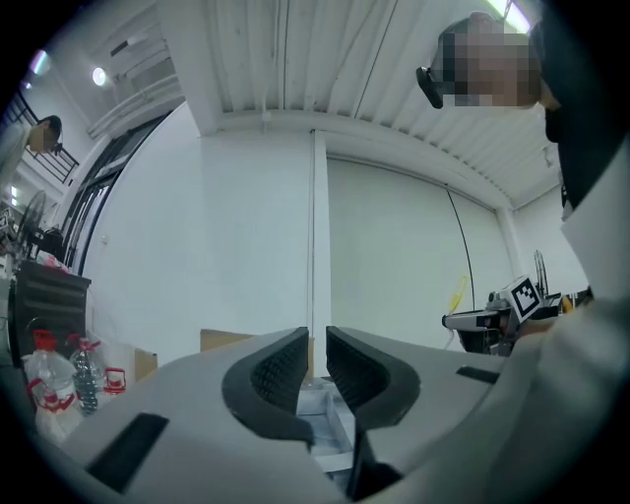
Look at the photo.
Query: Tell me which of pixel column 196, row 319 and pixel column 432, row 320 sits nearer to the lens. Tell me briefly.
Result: The nearer one is pixel column 196, row 319.
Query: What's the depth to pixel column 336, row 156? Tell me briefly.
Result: Estimated at 137.9 cm.
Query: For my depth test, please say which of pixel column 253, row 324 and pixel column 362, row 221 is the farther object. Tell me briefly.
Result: Pixel column 362, row 221 is the farther one.
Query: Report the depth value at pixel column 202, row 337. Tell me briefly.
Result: Approximately 62.3 cm.
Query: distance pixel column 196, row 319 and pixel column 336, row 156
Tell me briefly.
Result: Approximately 178.6 cm.
